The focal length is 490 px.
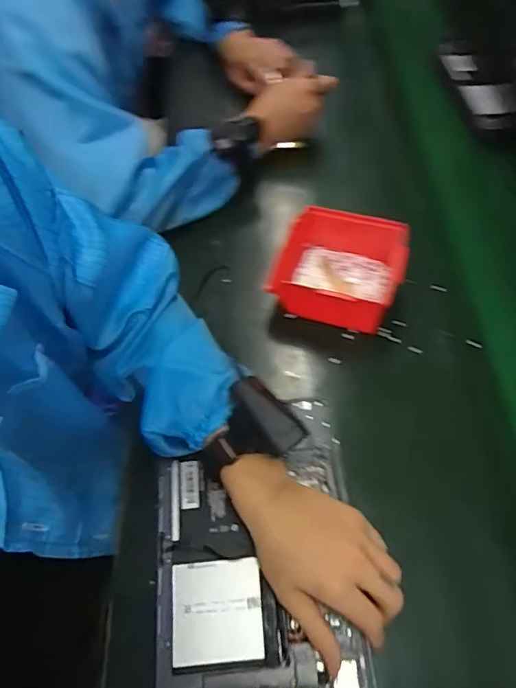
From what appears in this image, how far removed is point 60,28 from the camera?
516 millimetres

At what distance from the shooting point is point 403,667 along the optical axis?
457mm

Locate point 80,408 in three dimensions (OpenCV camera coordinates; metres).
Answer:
(-0.137, 0.050, 0.379)

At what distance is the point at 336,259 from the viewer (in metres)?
0.607

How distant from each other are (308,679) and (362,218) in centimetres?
44.9

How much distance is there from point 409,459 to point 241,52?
2.183 feet

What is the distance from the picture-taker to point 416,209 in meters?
0.655

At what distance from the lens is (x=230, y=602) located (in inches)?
15.87

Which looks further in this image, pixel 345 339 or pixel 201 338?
pixel 345 339

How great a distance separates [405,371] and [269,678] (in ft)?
1.063

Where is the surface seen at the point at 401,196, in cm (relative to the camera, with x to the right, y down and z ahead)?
(19.7, -20.2, 66.9)

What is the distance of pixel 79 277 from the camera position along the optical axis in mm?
351

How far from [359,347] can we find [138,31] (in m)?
0.624

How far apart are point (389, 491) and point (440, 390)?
0.125m

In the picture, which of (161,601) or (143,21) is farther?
(143,21)

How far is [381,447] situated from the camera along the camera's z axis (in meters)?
0.551

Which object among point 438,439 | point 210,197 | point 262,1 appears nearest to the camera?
point 438,439

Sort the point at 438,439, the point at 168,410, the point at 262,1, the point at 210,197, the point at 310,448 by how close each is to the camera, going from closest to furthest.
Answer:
1. the point at 168,410
2. the point at 310,448
3. the point at 438,439
4. the point at 210,197
5. the point at 262,1

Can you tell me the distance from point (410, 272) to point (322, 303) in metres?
0.143

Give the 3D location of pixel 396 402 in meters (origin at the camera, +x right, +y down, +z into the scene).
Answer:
(0.156, 0.065, 0.551)

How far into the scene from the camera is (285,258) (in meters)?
0.604

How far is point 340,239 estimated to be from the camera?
1.953ft
